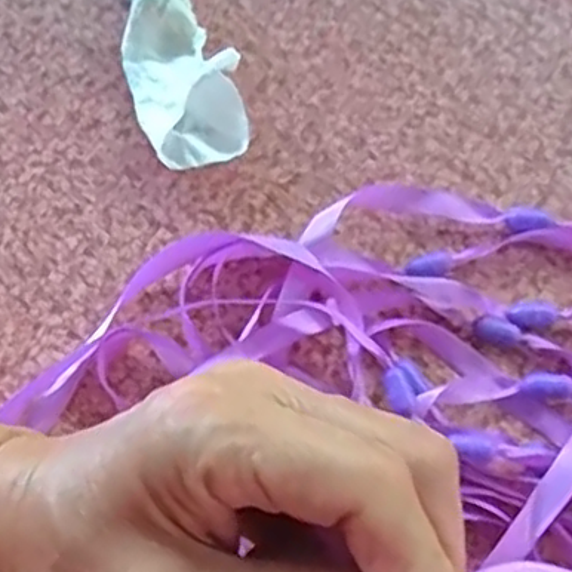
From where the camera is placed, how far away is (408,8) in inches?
13.98

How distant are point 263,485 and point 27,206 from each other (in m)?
0.179

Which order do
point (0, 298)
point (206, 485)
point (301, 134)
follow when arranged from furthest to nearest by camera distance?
1. point (301, 134)
2. point (0, 298)
3. point (206, 485)

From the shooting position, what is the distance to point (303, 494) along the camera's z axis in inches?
6.85

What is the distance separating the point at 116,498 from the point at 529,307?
0.178 metres

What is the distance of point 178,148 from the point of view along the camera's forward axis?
12.11 inches

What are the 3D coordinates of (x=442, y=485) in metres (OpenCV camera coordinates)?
(0.034, 0.044, 0.188)

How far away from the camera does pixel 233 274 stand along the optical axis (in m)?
0.308

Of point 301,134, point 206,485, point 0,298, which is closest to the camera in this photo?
point 206,485

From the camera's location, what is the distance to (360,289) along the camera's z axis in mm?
310

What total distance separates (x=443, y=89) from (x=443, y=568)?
8.54 inches

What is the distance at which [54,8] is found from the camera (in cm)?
33.9

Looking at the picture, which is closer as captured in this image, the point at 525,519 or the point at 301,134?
the point at 525,519

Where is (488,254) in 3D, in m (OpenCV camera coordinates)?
(0.074, -0.011, 0.318)

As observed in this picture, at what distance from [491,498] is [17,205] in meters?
0.198

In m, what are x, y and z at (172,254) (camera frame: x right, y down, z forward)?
(-0.041, -0.011, 0.301)

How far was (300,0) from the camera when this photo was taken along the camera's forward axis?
352 millimetres

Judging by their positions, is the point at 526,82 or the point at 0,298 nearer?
the point at 0,298

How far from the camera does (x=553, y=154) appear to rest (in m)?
0.337

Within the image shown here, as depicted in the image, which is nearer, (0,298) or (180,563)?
(180,563)

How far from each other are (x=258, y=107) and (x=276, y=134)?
0.53 inches

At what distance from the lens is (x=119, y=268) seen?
1.005 ft

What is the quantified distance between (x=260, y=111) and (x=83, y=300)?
0.334 ft
